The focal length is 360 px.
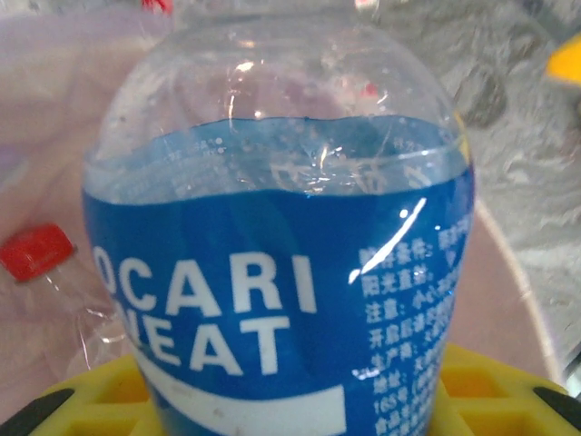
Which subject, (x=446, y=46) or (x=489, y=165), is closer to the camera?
(x=489, y=165)

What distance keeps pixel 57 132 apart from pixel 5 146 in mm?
20

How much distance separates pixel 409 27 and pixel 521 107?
0.209 meters

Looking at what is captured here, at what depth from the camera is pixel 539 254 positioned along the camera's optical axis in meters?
0.466

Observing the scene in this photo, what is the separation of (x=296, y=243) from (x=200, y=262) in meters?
0.013

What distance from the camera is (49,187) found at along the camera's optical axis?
0.589ft

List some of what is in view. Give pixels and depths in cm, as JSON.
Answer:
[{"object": "red cap", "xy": [36, 252], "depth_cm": 18.6}]

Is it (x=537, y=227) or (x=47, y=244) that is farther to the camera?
(x=537, y=227)

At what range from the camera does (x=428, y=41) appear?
1.791ft

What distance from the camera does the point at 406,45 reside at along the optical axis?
21.17 inches

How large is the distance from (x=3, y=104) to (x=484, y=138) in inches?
21.25

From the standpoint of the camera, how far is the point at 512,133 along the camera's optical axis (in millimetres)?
517

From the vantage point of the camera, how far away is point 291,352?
49mm

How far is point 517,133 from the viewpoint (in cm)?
51.8

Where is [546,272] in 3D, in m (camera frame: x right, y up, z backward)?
(0.329, -0.071, -0.460)

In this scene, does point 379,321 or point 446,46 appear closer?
point 379,321

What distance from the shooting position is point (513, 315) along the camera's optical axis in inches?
5.45

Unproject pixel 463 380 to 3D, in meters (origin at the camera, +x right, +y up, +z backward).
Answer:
(0.032, -0.031, -0.067)
